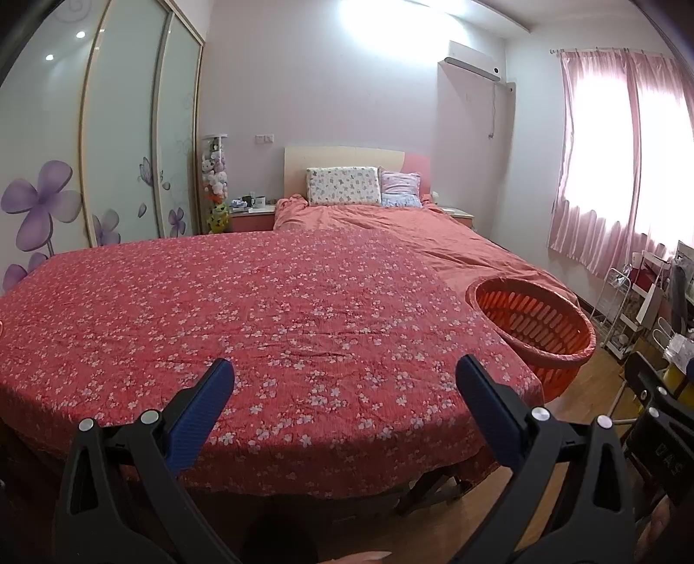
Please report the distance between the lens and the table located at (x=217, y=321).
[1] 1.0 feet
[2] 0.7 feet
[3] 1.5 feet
[1] 1.0 feet
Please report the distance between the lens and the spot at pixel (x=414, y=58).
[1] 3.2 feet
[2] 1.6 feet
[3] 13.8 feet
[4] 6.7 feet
[4] 6.7 feet
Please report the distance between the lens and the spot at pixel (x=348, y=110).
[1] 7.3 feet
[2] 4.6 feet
[1] 7.3 feet
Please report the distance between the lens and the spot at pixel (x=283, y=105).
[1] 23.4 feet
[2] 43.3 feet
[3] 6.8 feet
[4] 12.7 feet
[3] 6.8 feet
